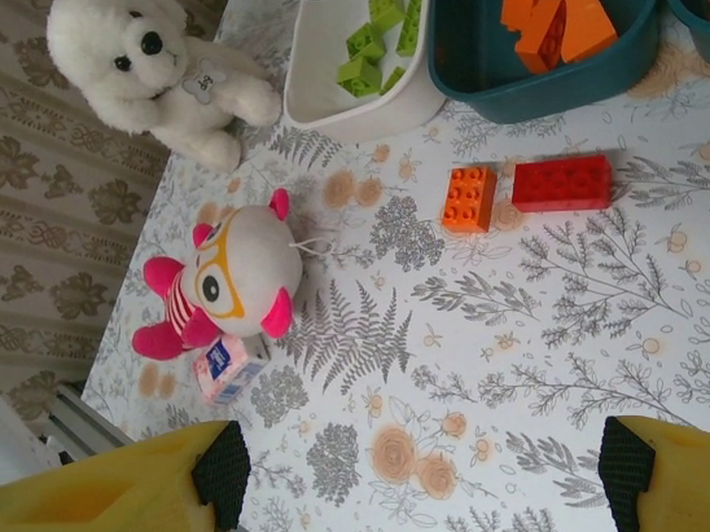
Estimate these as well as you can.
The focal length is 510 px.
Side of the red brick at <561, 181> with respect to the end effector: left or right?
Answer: Right.
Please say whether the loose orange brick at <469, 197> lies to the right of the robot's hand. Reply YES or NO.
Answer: YES.
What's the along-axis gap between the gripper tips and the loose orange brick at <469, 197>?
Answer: Around 11.7 inches.
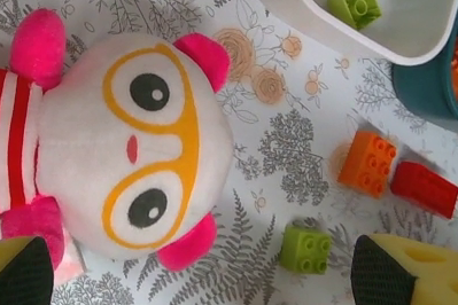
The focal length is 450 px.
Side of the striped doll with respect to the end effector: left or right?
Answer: Left.
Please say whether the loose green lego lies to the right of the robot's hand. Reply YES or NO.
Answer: YES.
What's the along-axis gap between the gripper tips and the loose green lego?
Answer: Around 7.2 inches.
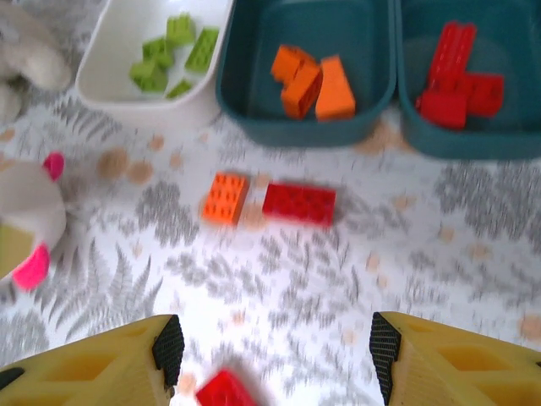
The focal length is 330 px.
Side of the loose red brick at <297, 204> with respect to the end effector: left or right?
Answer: Right.
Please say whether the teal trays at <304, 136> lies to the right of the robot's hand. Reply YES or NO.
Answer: YES.
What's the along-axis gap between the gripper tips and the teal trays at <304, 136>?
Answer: Around 9.3 inches.
